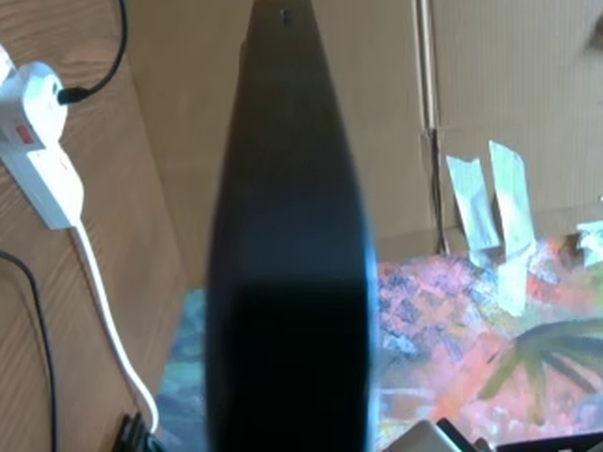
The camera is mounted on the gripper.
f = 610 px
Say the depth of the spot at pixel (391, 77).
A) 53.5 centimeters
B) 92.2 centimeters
B
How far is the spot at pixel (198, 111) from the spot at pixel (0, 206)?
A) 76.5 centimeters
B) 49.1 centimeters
B
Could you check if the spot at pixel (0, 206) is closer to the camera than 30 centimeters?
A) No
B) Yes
A
